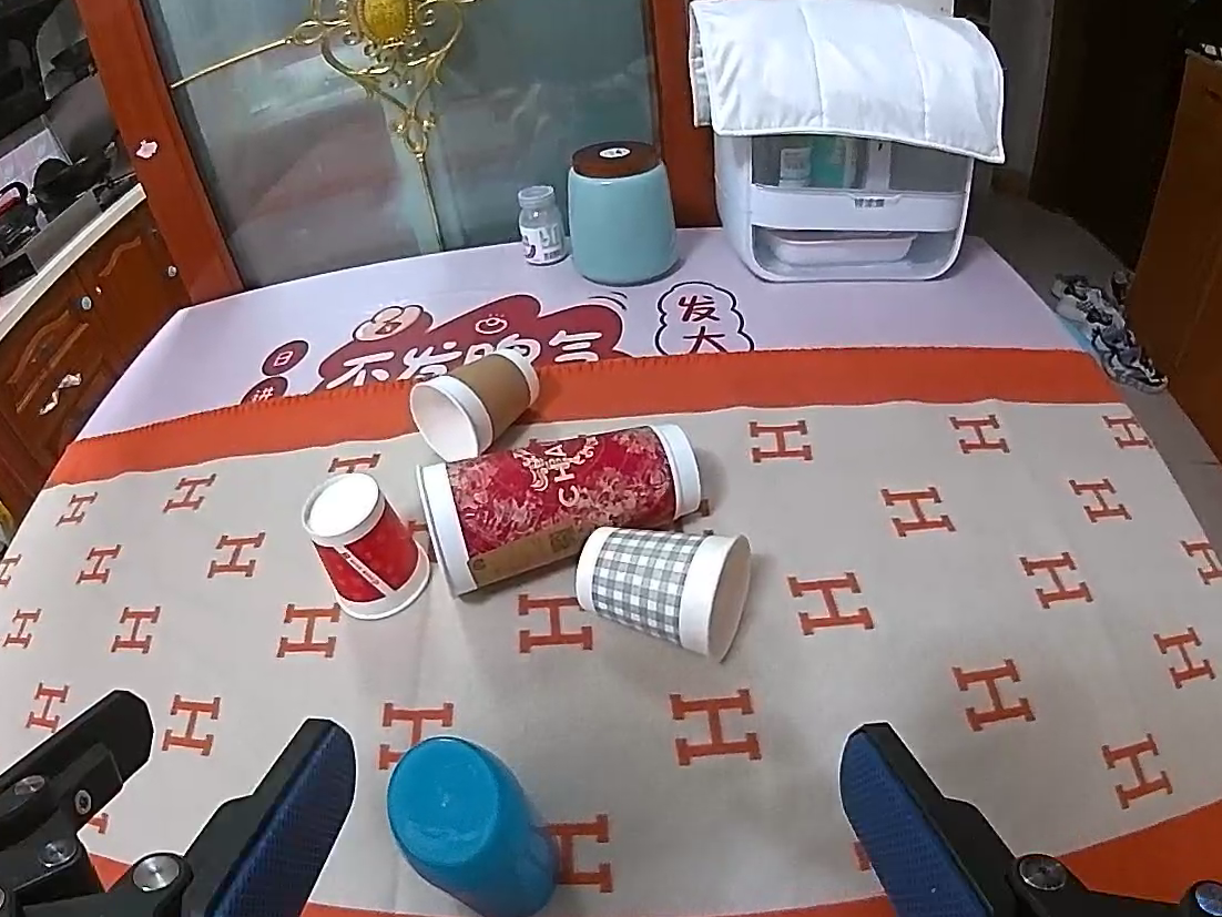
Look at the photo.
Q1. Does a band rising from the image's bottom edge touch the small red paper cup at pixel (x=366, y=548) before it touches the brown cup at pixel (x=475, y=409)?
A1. Yes.

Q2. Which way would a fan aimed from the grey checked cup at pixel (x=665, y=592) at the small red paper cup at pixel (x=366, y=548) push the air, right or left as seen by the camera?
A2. Left.

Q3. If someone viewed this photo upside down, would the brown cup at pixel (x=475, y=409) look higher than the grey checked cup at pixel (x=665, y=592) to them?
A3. No.

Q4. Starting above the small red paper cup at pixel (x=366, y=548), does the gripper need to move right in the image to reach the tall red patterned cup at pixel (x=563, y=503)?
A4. Yes.

